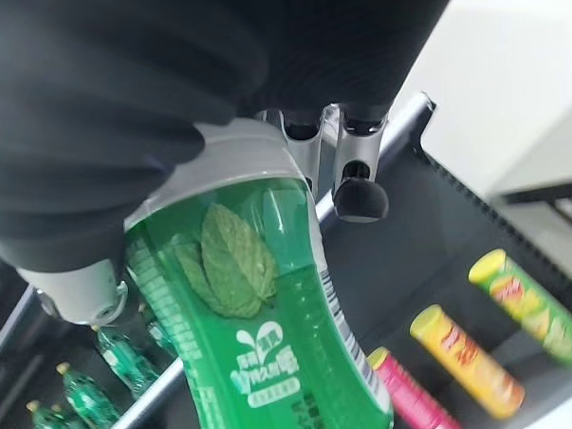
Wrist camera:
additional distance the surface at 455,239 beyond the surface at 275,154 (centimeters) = 53
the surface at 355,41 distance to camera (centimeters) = 6
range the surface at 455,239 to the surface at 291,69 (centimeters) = 65
